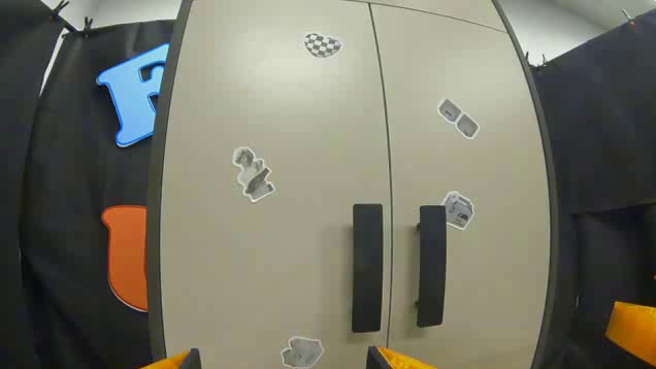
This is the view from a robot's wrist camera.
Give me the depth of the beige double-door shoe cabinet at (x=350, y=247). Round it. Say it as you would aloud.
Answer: thirty-three centimetres
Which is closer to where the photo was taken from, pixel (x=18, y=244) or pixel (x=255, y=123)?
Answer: pixel (x=255, y=123)
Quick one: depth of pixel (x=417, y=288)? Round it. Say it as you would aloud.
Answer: thirty-three centimetres
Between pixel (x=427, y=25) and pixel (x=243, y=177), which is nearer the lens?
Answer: pixel (x=243, y=177)
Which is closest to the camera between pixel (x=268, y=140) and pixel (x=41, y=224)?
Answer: pixel (x=268, y=140)
